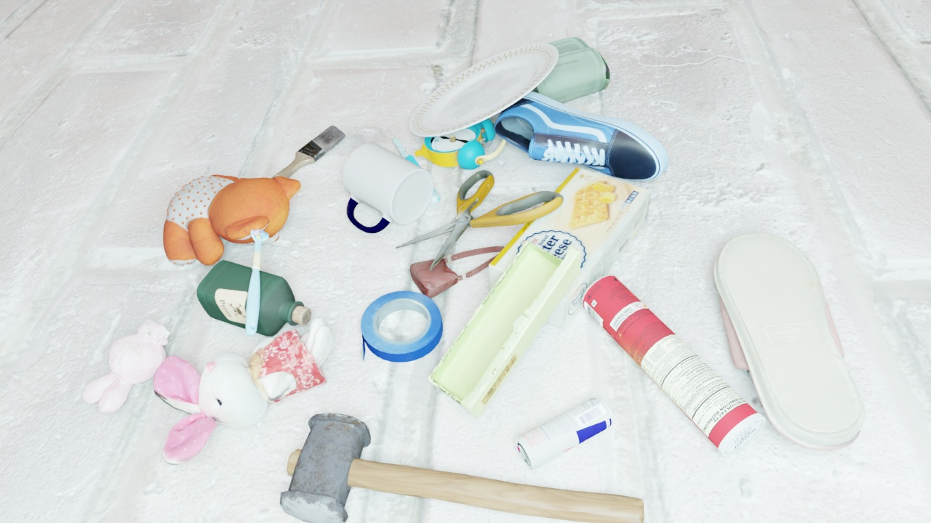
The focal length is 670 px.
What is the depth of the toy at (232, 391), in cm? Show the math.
Opposite edges: (153, 391), (333, 344)
Physical size across the line of sight: about 19.2 cm
Size in the image = sqrt((333 - 153)^2 + (391 - 344)^2) = 186 px
Depth = focal length * physical size / size in the image = 670 * 19.2 / 186 = 69.2 cm
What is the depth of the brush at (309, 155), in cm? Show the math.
Opposite edges: (276, 177), (339, 129)
Physical size across the line of sight: about 12.0 cm
Size in the image = sqrt((339 - 276)^2 + (177 - 129)^2) = 79 px
Depth = focal length * physical size / size in the image = 670 * 12.0 / 79 = 101.8 cm
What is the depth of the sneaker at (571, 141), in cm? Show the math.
Opposite edges: (499, 115), (666, 167)
Physical size across the line of sight: about 23.4 cm
Size in the image = sqrt((666 - 499)^2 + (167 - 115)^2) = 175 px
Depth = focal length * physical size / size in the image = 670 * 23.4 / 175 = 89.6 cm
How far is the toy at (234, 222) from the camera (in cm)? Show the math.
Opposite edges: (166, 218), (286, 222)
Physical size across the line of sight: about 15.9 cm
Size in the image = sqrt((286 - 166)^2 + (222 - 218)^2) = 120 px
Depth = focal length * physical size / size in the image = 670 * 15.9 / 120 = 88.8 cm
